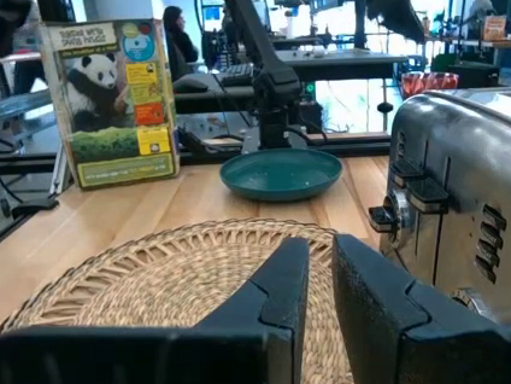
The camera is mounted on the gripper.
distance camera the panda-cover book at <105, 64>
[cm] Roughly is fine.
59 cm
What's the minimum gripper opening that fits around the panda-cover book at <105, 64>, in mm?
175 mm
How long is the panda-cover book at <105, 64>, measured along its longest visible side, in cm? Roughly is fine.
25 cm
